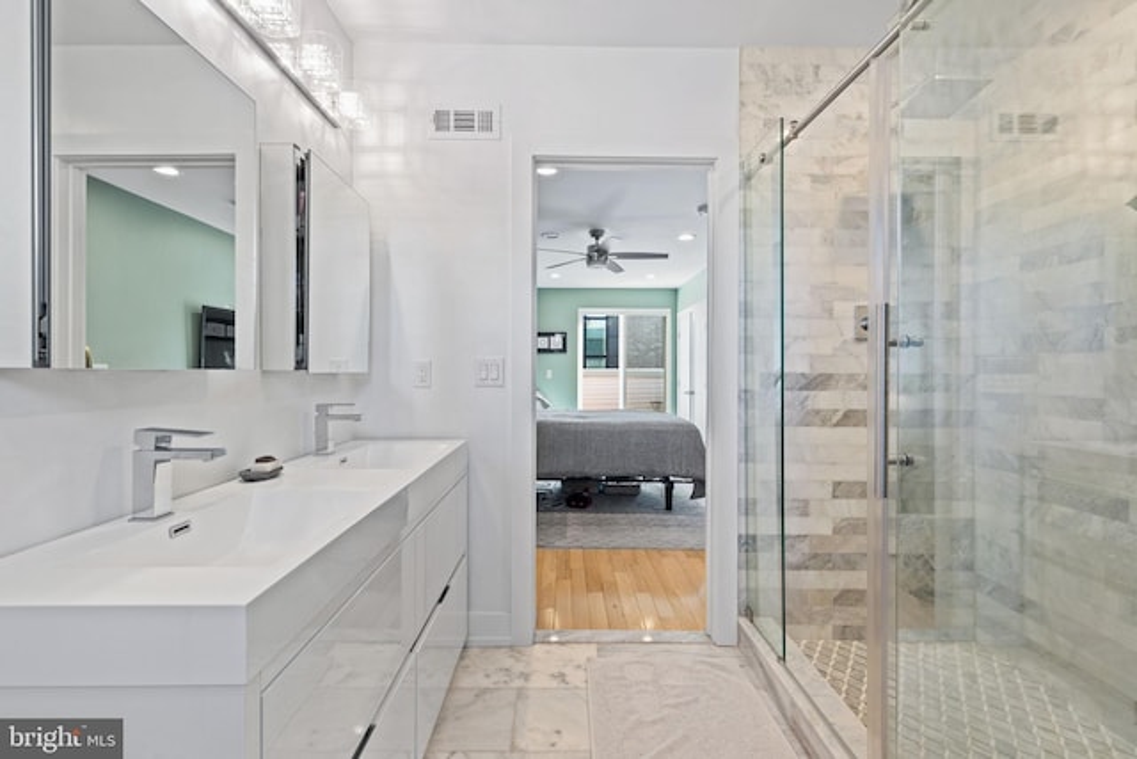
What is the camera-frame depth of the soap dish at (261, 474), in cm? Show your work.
Opposite edges: (238, 476), (282, 472)
Physical span across the view: about 11.5 cm
Span in pixels = sqrt((282 - 238)^2 + (476 - 472)^2) = 44 px
Focal length: about 600 px
Depth = focal length * physical span / span in pixels = 600 * 11.5 / 44 = 156.8 cm
